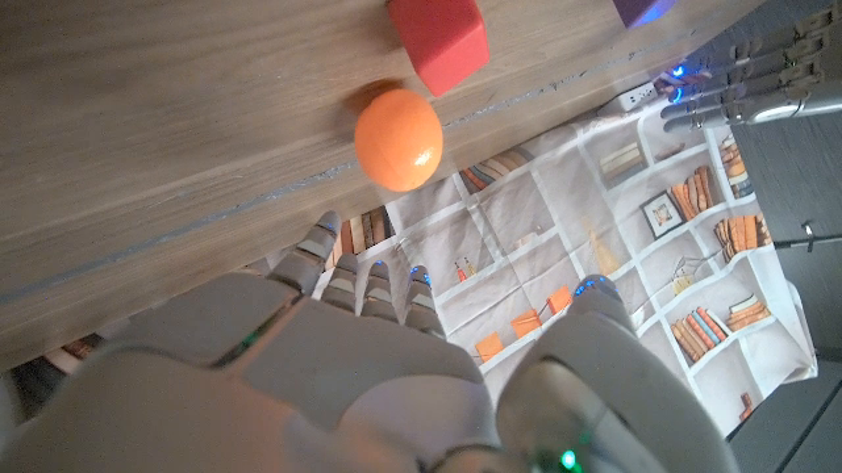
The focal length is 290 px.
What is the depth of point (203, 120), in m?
0.173
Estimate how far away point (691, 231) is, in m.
0.763
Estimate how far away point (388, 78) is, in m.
0.222
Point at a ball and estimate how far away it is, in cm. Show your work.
Location: (399, 137)
Endpoints: (365, 174), (432, 107)
Span in the image = √((432 − 365)² + (174 − 107)²) = 95 px
Real span ≈ 7.1 cm
Distance from the camera = focal length × real span ÷ span in the image = 290 × 7.1 ÷ 95 = 21.7 cm
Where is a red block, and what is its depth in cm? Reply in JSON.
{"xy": [438, 37], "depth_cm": 15.1}
